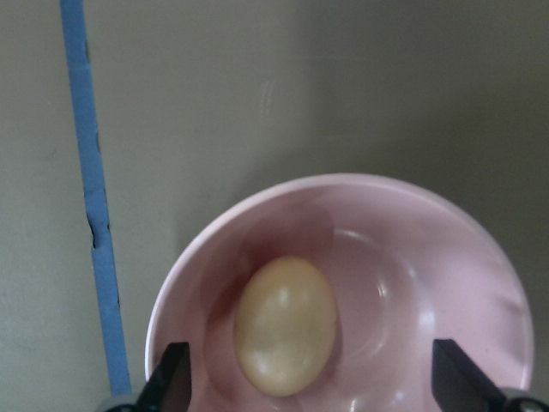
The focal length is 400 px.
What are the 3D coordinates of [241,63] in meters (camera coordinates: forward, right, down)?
(0.175, -0.016, -0.062)

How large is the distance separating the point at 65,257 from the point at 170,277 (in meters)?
0.085

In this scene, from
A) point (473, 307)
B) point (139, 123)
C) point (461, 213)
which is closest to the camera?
point (461, 213)

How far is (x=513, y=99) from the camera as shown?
0.179 meters

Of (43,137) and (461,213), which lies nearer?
(461,213)

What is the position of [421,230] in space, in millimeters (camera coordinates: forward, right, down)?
(148, 53, 9)

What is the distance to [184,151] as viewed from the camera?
0.180 metres

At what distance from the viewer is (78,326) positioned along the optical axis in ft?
0.628

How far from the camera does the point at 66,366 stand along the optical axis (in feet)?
0.638

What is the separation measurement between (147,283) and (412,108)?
5.77 inches

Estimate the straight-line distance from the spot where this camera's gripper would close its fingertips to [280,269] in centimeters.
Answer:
3.4

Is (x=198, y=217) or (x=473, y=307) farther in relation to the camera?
(x=198, y=217)

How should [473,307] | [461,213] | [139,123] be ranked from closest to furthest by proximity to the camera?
1. [461,213]
2. [473,307]
3. [139,123]

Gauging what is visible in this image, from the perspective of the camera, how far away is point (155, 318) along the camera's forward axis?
0.437ft

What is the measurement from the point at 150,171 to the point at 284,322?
90 millimetres

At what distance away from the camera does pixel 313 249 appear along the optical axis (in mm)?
177

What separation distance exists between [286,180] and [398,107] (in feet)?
0.197

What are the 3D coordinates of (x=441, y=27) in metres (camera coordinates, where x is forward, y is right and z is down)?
(0.174, 0.072, -0.078)

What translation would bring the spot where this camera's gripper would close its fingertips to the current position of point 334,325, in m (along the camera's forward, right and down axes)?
(0.006, 0.012, -0.008)

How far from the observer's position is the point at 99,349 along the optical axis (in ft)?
0.634

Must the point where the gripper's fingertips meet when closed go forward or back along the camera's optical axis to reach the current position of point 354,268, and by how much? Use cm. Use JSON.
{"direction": "forward", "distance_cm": 1.9}

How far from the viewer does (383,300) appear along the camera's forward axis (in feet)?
0.598

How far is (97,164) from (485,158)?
0.178m

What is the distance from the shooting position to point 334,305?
0.551 ft

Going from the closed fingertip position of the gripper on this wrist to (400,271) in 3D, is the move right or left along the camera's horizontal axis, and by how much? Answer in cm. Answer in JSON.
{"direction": "right", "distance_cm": 4.2}

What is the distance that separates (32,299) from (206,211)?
0.311 ft
